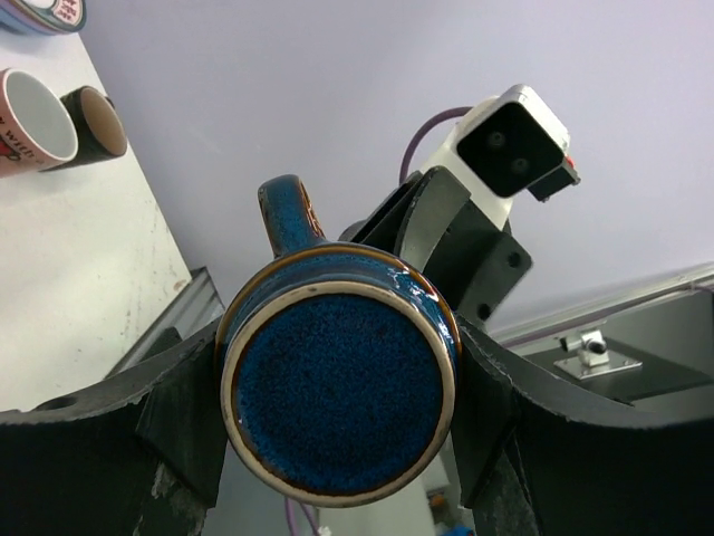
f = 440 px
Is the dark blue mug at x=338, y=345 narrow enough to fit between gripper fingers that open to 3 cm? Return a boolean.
false

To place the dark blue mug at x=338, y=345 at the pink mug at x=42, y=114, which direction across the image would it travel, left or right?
left

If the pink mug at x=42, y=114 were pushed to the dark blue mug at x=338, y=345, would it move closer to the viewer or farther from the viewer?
closer

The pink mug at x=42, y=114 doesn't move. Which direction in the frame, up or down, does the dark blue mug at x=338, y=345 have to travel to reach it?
up

